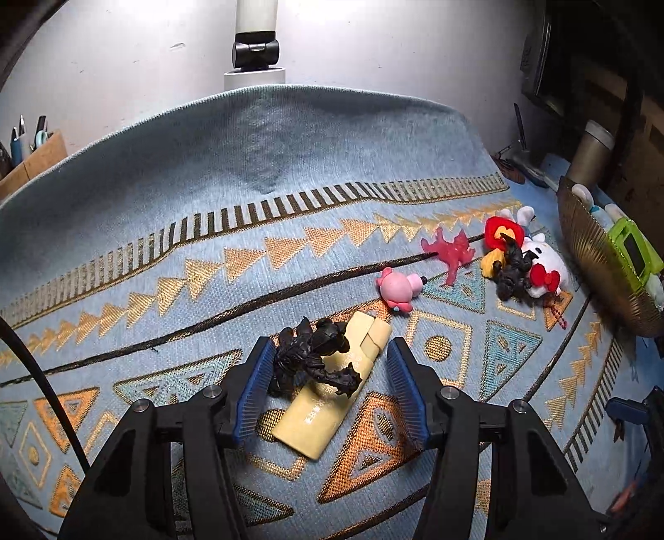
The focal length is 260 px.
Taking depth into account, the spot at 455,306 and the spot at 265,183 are 16.6 centimeters apart.
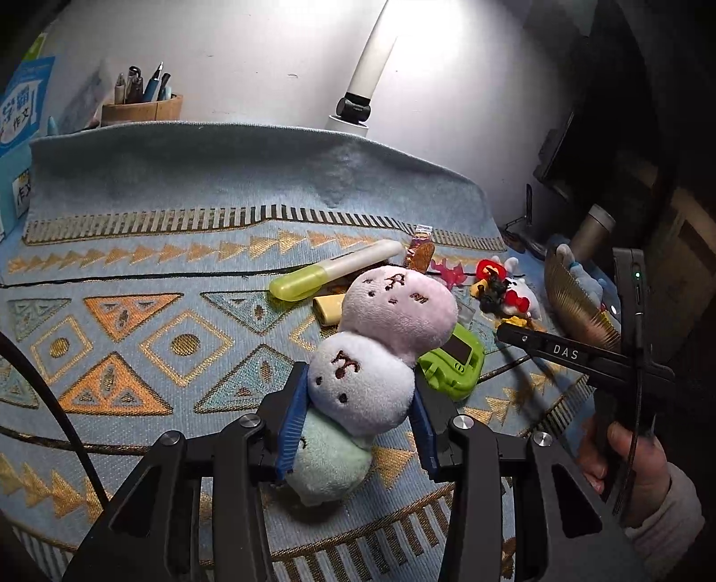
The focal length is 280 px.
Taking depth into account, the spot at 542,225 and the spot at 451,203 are 43.3 centimeters apart.
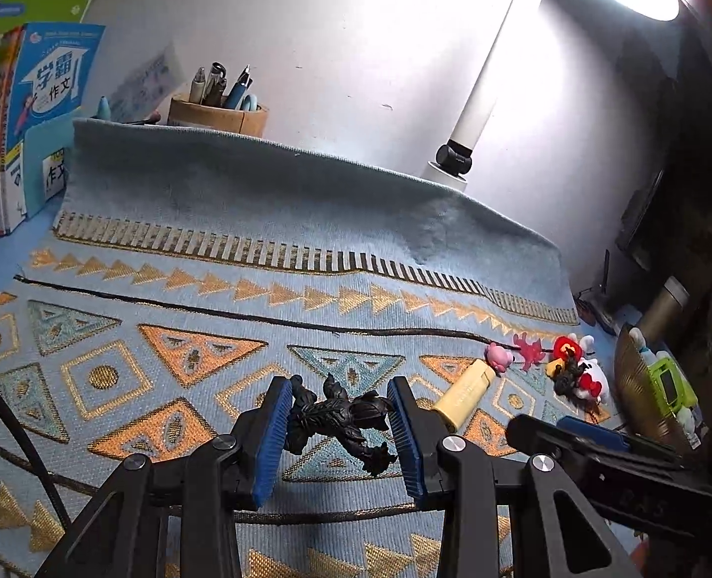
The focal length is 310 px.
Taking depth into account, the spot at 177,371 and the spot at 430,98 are 35.2 centimeters apart.
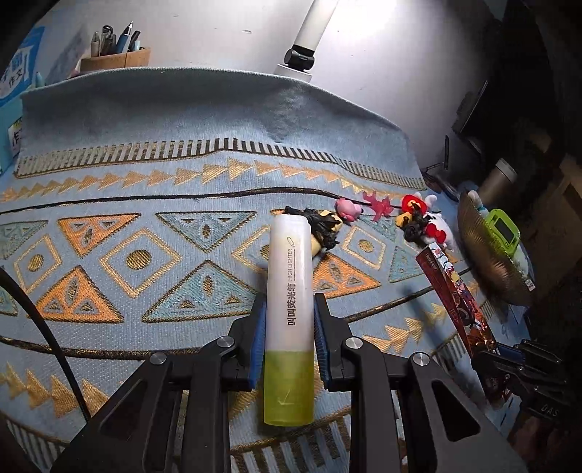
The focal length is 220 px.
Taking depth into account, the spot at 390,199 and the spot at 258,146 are 20.7 centimeters apart.
